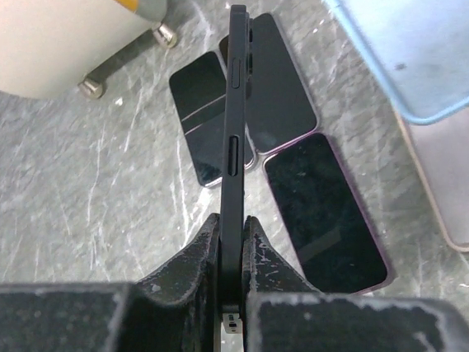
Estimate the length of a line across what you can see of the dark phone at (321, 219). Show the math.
Physical size ≈ 6.7 cm
Edges: (289, 233), (357, 204)
Size in pixels = sqrt((357 - 289)^2 + (233 - 204)^2) = 74 px
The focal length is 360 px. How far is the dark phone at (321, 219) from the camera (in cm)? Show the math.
Distance from the camera = focal length * physical size / size in pixels = 360 * 6.7 / 74 = 32.6 cm
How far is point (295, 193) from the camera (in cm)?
33.4
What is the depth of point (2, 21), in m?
0.299
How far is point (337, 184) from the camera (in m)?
0.320
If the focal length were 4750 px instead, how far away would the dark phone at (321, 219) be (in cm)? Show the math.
Distance from the camera = focal length * physical size / size in pixels = 4750 * 6.7 / 74 = 430.1 cm
